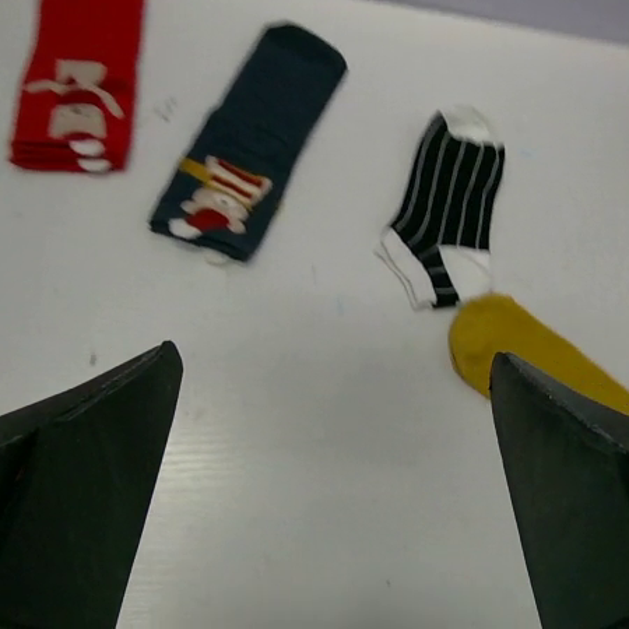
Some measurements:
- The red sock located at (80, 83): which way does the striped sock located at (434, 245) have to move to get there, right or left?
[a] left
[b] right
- a
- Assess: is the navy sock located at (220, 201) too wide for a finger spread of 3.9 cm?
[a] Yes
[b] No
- a
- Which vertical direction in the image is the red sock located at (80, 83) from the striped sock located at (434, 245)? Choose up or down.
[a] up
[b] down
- a
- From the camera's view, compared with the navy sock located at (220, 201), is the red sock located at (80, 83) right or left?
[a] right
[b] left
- b
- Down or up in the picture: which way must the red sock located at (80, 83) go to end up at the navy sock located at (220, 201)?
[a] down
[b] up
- a
